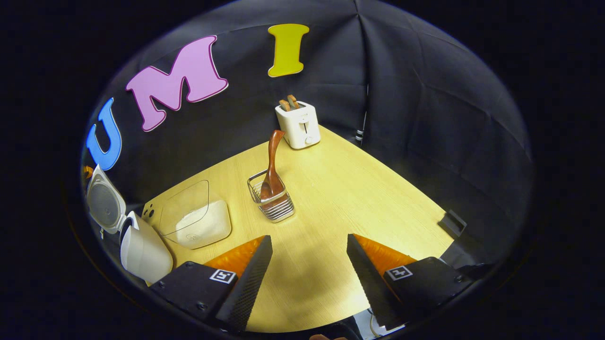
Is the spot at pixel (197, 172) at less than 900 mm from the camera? Yep
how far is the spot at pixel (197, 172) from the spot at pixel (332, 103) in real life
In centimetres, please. 75.4 cm
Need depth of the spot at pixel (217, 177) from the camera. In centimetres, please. 55.1 cm
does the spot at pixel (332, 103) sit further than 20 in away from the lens Yep
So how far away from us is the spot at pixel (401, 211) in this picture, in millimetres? 302 mm
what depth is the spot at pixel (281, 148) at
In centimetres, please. 62.7 cm
